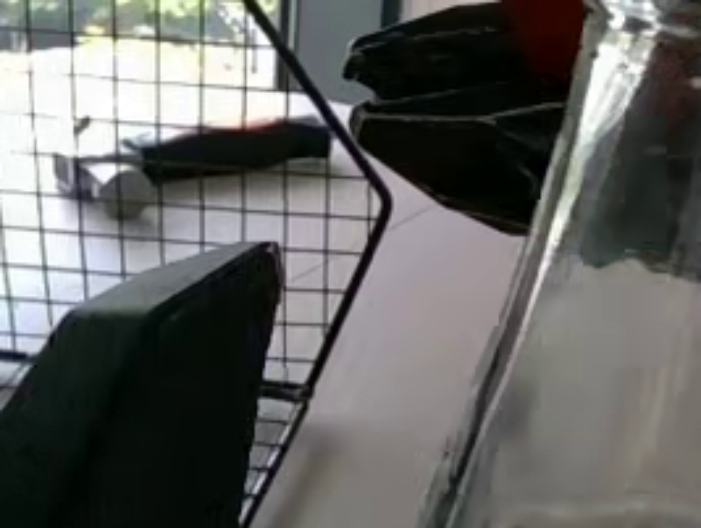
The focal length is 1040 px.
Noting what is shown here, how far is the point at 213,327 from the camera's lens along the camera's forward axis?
89 mm

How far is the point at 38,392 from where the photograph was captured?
71mm

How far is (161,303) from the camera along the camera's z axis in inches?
3.26

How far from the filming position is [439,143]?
0.595 ft

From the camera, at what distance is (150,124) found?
58.5 cm

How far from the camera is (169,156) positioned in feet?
1.82

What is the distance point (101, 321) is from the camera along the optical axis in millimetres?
78

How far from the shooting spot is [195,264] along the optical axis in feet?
0.32

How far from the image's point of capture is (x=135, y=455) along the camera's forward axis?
0.07 meters
